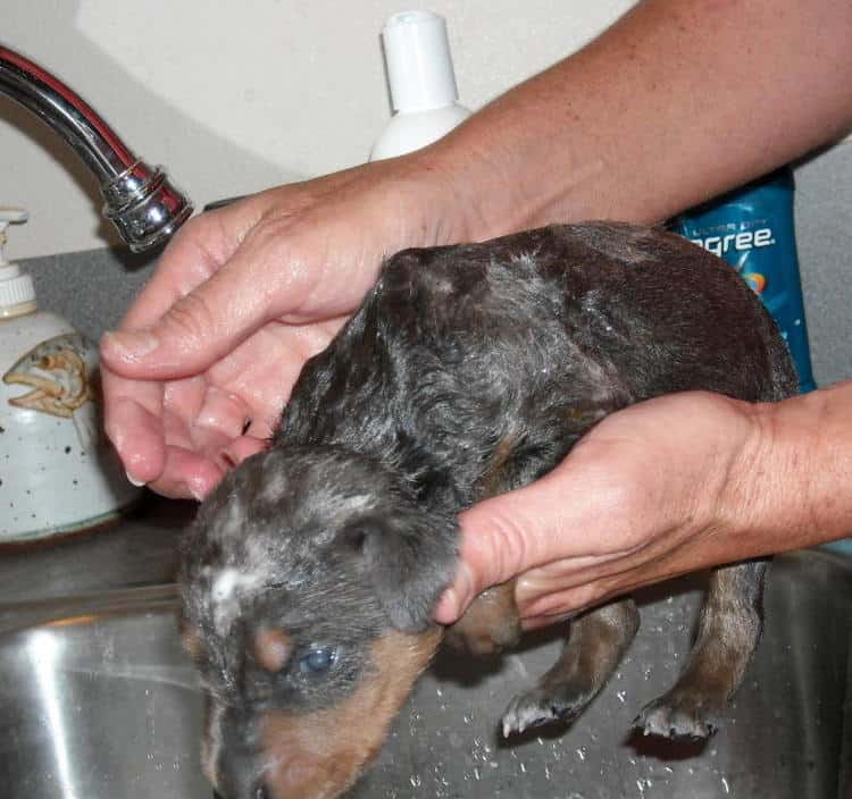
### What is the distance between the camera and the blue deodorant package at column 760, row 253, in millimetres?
900 mm.

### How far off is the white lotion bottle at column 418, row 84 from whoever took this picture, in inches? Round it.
34 in.

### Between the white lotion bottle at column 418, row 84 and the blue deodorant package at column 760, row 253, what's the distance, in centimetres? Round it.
17 cm.

